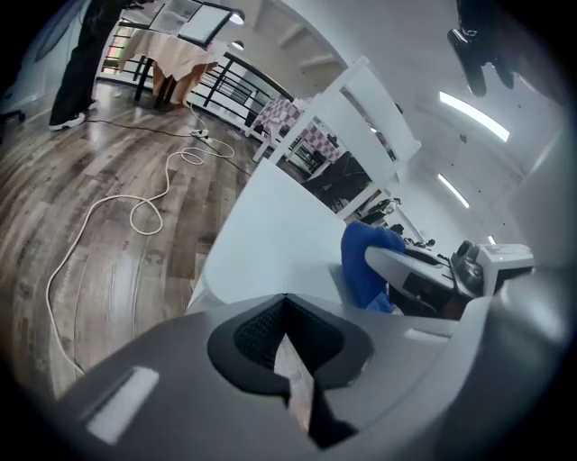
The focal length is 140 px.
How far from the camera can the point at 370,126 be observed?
0.317 meters

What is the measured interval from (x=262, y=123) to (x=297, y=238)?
5.898ft

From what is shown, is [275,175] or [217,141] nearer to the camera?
[275,175]

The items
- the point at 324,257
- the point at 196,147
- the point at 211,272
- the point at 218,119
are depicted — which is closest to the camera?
the point at 211,272

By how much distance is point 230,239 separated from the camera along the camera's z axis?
0.138 m

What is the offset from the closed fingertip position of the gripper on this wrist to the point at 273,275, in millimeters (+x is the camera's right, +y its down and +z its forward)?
(-21, 1, 39)

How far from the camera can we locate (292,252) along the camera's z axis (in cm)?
19.9

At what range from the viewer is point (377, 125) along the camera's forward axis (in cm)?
31.1

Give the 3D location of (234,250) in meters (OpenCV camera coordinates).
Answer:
(-0.052, 0.024, 0.135)

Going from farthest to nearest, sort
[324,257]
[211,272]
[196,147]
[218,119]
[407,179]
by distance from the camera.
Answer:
[407,179]
[218,119]
[196,147]
[324,257]
[211,272]

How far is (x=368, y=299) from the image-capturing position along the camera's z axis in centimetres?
16.4

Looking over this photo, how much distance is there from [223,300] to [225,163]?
3.967 ft

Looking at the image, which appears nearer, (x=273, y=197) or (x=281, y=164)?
(x=273, y=197)

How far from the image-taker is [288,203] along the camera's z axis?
29.6 centimetres

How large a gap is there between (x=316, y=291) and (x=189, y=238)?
1.839 ft

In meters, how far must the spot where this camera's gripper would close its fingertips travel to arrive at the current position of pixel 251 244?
0.073

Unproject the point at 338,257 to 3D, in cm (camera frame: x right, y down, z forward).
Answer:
(12.2, 6.7, 29.4)

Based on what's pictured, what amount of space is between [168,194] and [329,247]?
2.439ft

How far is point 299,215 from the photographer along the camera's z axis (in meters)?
0.292

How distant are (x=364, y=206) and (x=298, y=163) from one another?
3.709m

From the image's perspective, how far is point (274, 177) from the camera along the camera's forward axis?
327 millimetres

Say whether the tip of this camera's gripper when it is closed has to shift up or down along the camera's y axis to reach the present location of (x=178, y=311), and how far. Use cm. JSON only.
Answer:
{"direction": "down", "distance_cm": 22.1}

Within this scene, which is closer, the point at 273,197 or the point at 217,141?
the point at 273,197

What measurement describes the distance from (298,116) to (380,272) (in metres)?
1.563

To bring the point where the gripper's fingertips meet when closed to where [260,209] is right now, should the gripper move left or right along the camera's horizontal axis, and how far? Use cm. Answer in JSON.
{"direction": "left", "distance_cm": 4.6}

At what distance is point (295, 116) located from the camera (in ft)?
3.759

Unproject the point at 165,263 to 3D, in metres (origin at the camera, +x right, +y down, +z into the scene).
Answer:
(-0.430, 0.129, 0.389)
